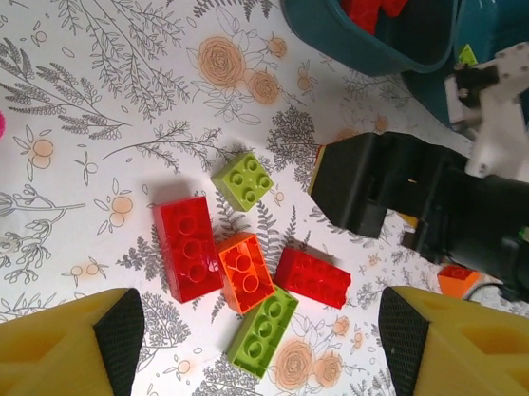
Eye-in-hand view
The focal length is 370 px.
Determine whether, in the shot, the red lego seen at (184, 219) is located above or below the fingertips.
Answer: Above.
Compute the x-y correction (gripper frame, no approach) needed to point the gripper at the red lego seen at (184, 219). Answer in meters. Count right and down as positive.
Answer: -0.047, 0.062
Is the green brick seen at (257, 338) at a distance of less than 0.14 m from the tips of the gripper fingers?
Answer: Nope.
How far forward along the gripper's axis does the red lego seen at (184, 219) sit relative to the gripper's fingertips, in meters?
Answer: 0.131
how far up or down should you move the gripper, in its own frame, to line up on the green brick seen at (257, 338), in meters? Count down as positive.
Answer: 0.166
